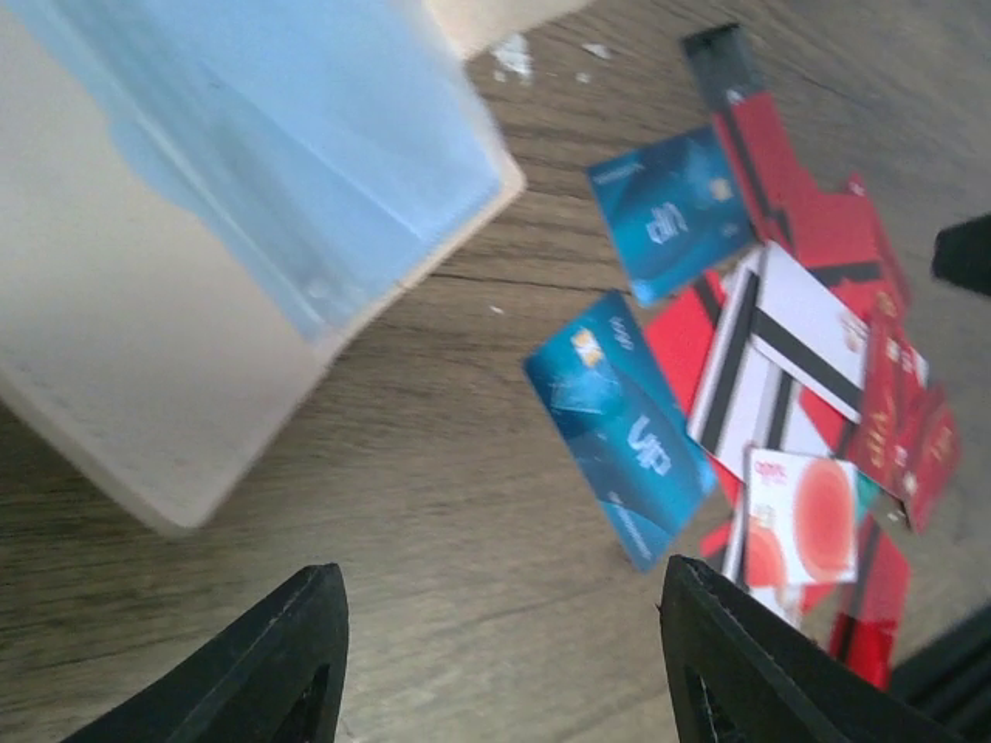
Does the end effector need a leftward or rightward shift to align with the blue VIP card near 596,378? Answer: right
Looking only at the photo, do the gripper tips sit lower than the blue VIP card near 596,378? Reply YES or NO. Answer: YES
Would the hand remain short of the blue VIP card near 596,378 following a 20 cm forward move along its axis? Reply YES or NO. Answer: NO
